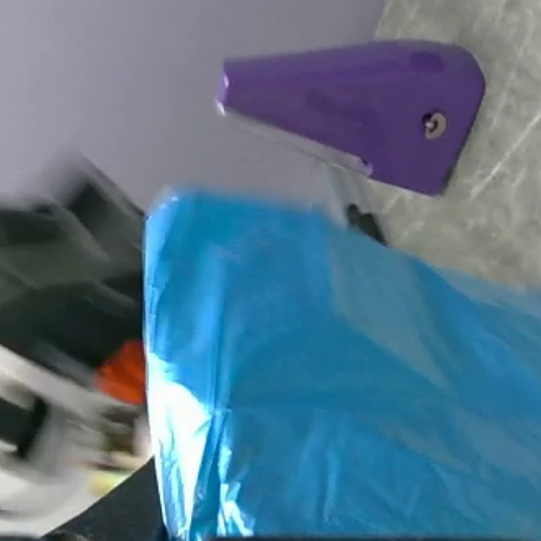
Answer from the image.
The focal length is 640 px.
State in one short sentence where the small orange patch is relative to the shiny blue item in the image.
The orange patch is to the left of the shiny blue item.
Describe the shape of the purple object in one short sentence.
It is a tapered wedge with rounded corners, narrower at its left end.
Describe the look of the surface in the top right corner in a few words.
Grey with pale, marble-like streaks.
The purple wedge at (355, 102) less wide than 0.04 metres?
No
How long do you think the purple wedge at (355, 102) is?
0.199 metres
